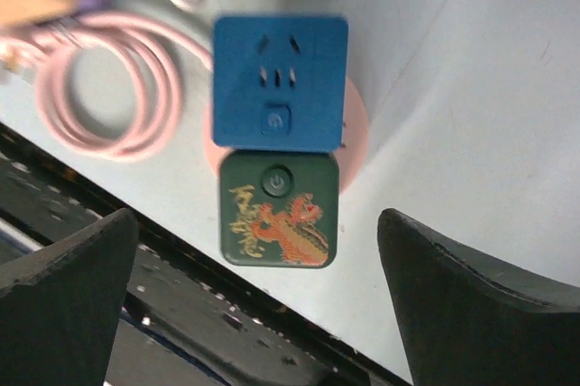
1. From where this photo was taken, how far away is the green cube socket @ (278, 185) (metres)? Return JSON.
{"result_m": 0.186}
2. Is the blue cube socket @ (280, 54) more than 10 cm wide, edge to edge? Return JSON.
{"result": false}
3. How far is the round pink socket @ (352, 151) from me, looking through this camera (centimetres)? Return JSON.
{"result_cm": 26.8}
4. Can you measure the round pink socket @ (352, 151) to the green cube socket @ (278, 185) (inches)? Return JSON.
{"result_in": 4.0}
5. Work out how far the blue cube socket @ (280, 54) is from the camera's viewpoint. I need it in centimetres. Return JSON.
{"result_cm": 17.6}
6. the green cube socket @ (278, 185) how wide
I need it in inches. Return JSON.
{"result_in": 2.2}
